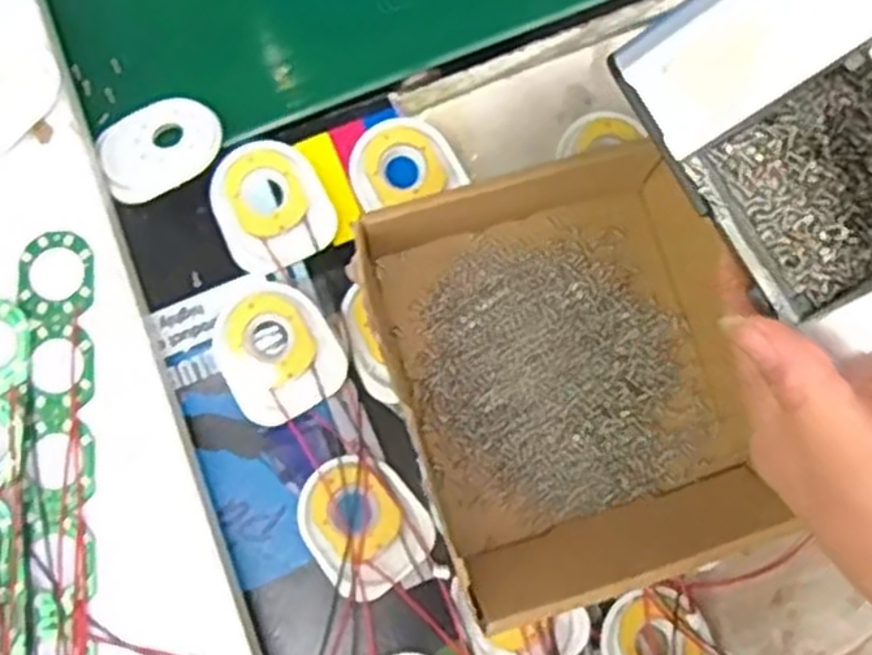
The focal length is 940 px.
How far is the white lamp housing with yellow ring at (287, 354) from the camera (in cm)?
40.6
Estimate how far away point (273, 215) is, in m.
0.418
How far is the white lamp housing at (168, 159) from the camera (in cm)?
43.4
